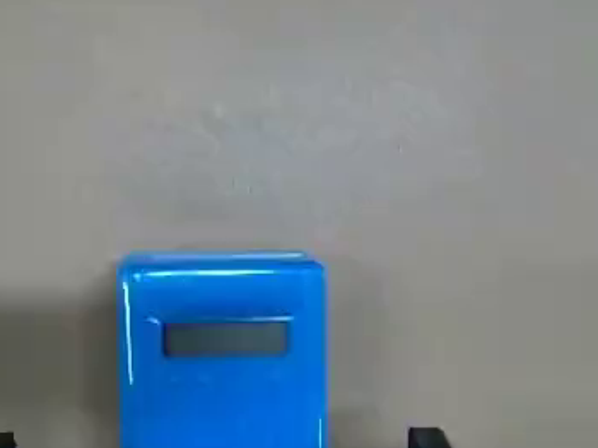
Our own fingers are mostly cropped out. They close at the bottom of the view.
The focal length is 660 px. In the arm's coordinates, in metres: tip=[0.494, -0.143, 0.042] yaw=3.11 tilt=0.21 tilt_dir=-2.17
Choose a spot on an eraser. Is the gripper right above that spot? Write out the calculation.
Eraser: at (222, 423)
Spot straight below the gripper: (218, 431)
Gap right in the image ≈ 0.001 m
Gap up in the image ≈ 0.002 m
Image right, in the arm's axes = (cos(yaw), sin(yaw)) = (cos(3.11), sin(3.11)) = (-1.000, 0.032)
Image up, in the arm's axes = (-sin(yaw), cos(yaw)) = (-0.032, -1.000)
Move = gap right × image right + gap up × image up = 0.001 × (-1.000, 0.032) + 0.002 × (-0.032, -1.000) = (-0.001, -0.002) m
Goal = tip + move = (0.494, -0.143) + (-0.001, -0.002) = (0.493, -0.145) m
Distance to move = √((-0.001)² + (-0.002)²) = 0.002 m
Lined up (within 0.02 m)? 0.002 < 0.02, so yes
